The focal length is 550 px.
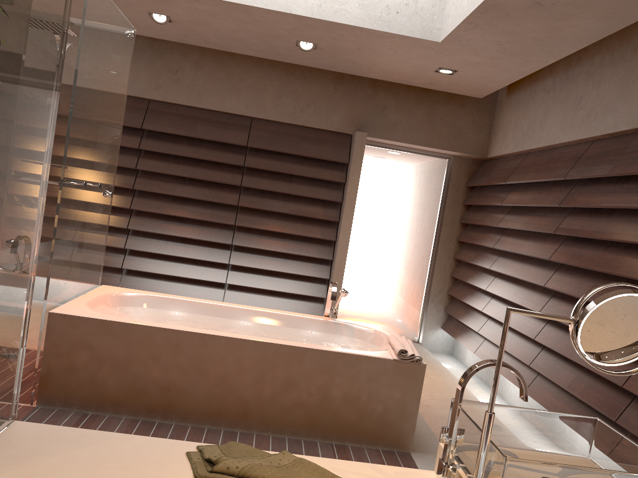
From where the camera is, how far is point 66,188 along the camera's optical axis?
2852 mm

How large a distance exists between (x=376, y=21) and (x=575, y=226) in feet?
6.24

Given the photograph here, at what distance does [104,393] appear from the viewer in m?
2.88

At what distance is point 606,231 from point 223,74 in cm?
359

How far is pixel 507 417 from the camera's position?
1454 millimetres

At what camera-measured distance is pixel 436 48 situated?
3.95m

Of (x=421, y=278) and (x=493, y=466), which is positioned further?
(x=421, y=278)

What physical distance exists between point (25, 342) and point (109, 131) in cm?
232

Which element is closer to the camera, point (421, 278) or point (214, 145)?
point (214, 145)

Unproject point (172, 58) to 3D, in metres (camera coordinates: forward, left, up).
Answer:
(5.18, 1.37, 1.70)

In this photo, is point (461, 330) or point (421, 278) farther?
point (421, 278)

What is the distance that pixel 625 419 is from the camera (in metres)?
2.84

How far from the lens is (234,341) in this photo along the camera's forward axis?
2.91m

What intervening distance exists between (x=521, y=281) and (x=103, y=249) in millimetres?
3123

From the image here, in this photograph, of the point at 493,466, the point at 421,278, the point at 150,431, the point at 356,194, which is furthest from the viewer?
the point at 421,278

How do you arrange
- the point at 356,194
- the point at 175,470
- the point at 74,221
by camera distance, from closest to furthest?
1. the point at 175,470
2. the point at 74,221
3. the point at 356,194

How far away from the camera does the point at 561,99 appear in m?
4.17

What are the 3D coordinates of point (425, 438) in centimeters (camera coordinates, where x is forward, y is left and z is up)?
(327, -63, -118)

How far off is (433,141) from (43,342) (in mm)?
3917

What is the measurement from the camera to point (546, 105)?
4.38m

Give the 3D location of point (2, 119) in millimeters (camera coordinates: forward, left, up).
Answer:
(1073, 614, 233)

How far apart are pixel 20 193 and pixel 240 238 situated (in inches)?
162

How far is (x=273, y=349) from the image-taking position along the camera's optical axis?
2.93 meters
